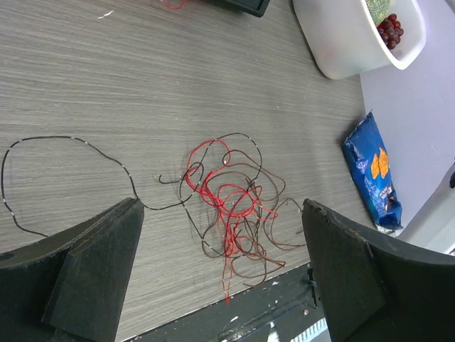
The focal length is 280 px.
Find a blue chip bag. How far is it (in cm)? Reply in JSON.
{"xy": [364, 149], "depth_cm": 63.6}
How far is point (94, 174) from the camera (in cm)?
29.9
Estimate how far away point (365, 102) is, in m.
0.759
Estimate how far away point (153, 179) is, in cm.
34.0
